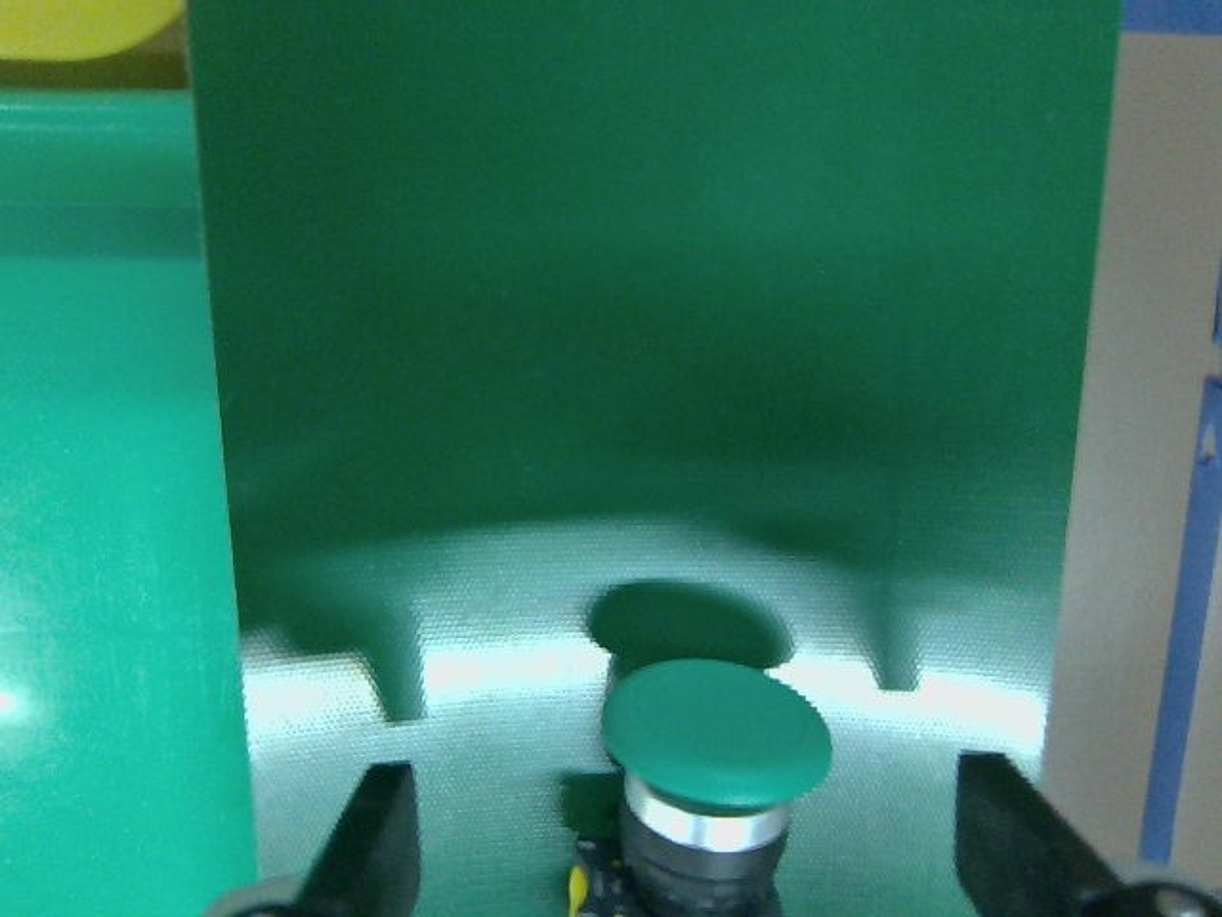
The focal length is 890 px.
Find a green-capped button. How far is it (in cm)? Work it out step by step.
Pixel: (715, 734)
Edges: (604, 734), (829, 734)
Size in pixels = 829 - 604 = 225 px
Physical size: about 3.8 cm
Distance = focal length * physical size / size in pixels = 890 * 3.8 / 225 = 15.0 cm
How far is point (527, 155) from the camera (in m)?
0.143
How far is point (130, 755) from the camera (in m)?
0.232
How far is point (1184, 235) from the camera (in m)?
0.223
